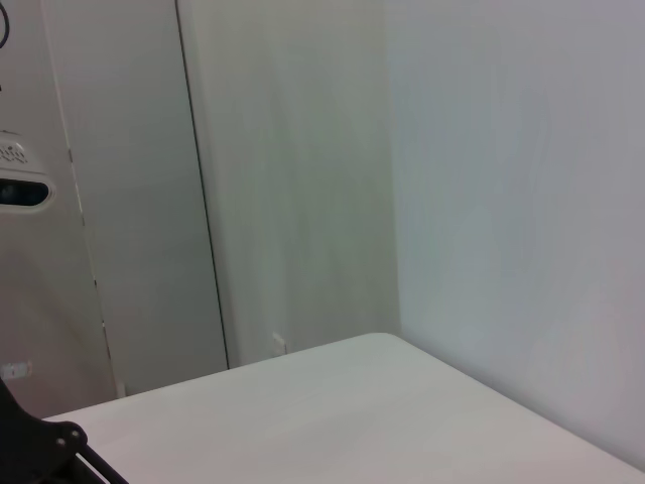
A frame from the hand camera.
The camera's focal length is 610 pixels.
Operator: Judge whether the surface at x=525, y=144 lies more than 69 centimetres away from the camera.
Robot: No
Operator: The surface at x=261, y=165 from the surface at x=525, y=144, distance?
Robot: Around 99.0 centimetres
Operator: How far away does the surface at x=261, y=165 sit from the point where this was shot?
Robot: Around 146.9 centimetres
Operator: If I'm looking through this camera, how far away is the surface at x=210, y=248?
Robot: Around 201.9 centimetres
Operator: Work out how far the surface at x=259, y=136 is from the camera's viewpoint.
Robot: Around 144.0 centimetres
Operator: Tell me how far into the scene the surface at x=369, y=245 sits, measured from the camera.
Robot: Around 106.9 centimetres
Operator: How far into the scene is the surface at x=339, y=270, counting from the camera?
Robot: Around 119.5 centimetres
